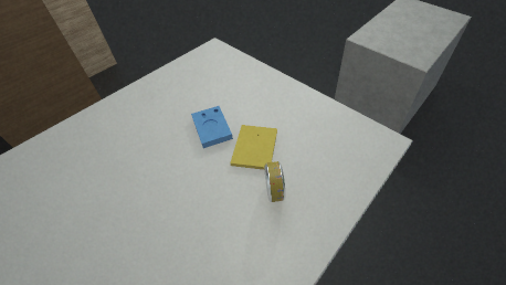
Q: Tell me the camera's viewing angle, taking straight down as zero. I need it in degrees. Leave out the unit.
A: 39
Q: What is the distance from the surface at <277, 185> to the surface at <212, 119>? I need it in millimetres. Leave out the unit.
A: 297
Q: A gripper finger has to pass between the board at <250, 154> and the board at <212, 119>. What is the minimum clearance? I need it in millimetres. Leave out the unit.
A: 15
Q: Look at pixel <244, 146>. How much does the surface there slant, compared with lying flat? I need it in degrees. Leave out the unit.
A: 0
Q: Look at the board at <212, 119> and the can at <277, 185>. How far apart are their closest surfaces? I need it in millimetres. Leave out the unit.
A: 147
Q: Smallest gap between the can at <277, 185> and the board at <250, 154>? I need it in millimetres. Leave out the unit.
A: 23
